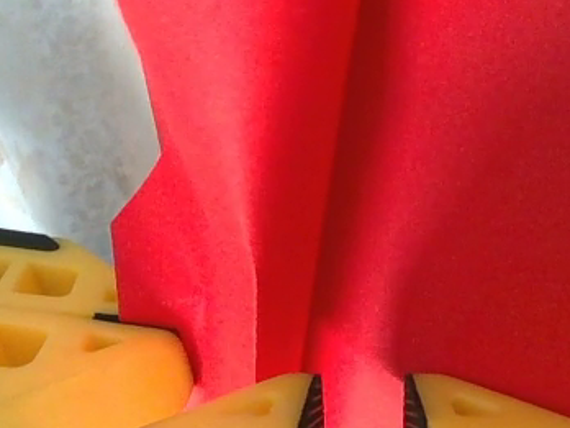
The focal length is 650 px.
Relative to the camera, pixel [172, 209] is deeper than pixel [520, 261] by 4 cm.
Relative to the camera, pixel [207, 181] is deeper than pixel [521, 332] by 3 cm.
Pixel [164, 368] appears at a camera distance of 12 cm.
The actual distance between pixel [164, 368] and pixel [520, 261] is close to 7 cm.
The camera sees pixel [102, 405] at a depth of 12 cm.
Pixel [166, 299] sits 12 cm from the camera.
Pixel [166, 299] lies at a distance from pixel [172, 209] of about 2 cm.
